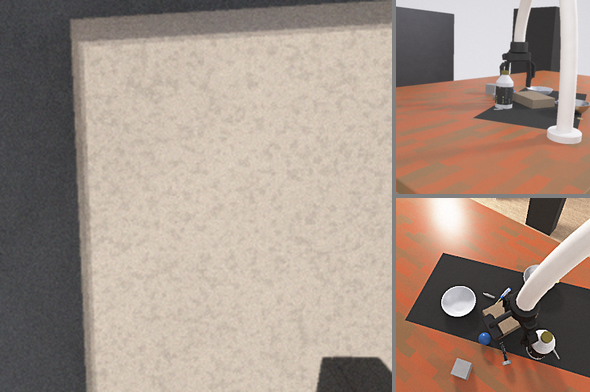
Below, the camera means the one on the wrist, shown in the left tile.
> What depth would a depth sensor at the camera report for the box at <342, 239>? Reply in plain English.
I'd say 15.5 centimetres.
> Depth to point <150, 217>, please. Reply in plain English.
Somewhere near 14.6 centimetres.
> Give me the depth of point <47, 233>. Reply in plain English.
Around 18.0 centimetres.
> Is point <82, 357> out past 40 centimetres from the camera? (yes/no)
no
